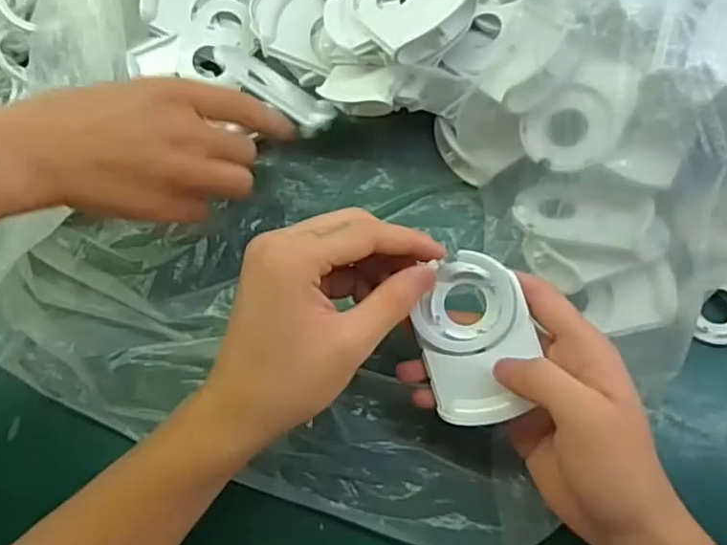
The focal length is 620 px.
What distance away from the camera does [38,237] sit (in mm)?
390

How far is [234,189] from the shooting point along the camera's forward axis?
1.118 feet

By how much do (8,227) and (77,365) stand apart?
3.77 inches

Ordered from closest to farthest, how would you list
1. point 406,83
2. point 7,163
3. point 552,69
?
point 7,163 → point 552,69 → point 406,83

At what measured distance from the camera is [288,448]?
351 mm

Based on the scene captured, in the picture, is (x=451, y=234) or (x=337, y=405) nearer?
(x=337, y=405)

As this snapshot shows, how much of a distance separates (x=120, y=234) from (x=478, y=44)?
0.259 meters

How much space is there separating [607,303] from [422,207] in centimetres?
13.0

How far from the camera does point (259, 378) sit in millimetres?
265

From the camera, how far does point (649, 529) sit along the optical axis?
0.263m

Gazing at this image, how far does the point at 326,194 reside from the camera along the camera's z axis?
420 millimetres

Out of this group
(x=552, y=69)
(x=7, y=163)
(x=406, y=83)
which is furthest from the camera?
(x=406, y=83)

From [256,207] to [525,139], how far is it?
0.585 ft

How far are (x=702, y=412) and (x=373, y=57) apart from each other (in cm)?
28.9

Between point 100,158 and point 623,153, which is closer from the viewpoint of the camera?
point 100,158

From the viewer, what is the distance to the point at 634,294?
370mm

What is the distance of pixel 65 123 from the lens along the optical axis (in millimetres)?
292

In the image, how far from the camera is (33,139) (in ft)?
0.942

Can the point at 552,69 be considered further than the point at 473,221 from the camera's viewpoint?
No

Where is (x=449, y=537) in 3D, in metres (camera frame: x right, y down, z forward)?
(0.046, 0.141, 0.330)

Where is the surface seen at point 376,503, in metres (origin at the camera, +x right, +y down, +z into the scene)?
(0.007, 0.128, 0.345)

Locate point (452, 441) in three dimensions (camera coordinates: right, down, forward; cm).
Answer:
(5.2, 9.8, 35.9)

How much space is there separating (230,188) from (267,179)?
0.280ft
